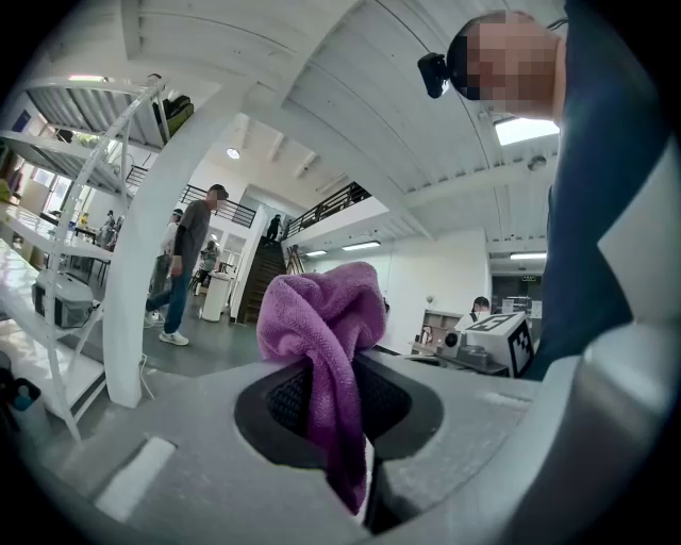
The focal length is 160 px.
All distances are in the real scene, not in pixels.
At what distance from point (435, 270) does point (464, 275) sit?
1.757 feet

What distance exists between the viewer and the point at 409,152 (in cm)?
149.7

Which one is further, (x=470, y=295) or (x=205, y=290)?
(x=205, y=290)

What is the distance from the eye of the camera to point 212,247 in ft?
11.028

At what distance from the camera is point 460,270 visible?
2.419 m

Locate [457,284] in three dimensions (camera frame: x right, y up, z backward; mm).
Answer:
(2041, -245, -2398)

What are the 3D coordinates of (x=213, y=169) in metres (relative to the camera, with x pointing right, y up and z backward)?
(-5.009, 4.050, -4.854)

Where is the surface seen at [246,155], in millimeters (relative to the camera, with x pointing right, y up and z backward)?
(-3905, 4879, -5432)

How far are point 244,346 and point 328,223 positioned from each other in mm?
3068

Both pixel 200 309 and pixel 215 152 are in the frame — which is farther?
pixel 215 152

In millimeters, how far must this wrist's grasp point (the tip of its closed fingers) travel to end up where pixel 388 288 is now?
3566

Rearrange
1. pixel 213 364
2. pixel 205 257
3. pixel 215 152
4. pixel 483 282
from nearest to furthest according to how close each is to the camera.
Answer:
pixel 213 364 → pixel 483 282 → pixel 205 257 → pixel 215 152

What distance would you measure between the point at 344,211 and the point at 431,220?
5.755ft

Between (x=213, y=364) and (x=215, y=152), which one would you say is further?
(x=215, y=152)

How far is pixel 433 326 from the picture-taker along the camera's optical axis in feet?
8.085

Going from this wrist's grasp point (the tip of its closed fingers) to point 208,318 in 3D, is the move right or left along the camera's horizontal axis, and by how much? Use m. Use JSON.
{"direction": "left", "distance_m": 2.091}

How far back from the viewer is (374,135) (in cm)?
142.1

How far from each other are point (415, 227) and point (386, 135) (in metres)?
2.044

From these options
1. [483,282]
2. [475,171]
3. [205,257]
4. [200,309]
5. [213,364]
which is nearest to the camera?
[213,364]

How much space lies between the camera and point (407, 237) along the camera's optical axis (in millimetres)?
3464

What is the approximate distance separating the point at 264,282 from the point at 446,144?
4.465 m

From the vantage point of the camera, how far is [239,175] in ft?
18.153

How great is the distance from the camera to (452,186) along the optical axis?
161.9 centimetres

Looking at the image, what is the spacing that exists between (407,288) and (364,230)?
4.925 ft

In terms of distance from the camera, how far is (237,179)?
5531 mm

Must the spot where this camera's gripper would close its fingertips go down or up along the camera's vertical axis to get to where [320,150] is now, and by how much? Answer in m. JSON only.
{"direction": "up", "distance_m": 1.352}

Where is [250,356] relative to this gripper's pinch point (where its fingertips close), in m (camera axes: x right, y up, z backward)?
(-1.027, -0.943, -1.497)
